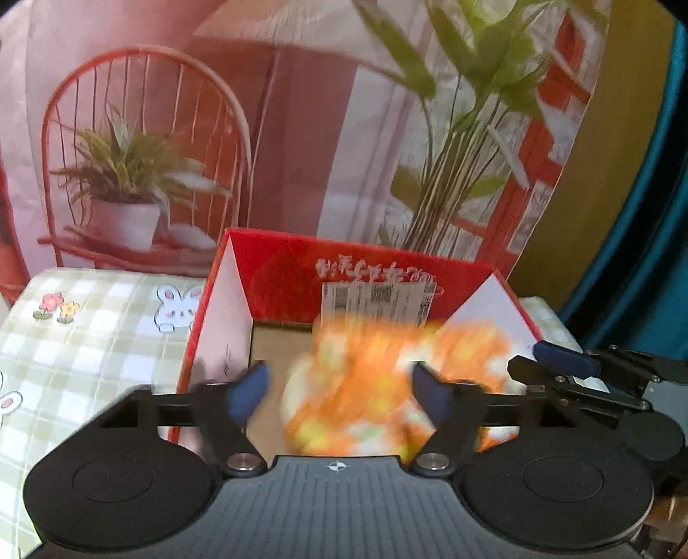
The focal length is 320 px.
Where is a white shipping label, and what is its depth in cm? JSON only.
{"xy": [407, 301], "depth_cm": 36.5}
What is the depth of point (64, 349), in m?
0.27
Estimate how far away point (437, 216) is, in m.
0.49
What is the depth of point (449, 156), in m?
0.43
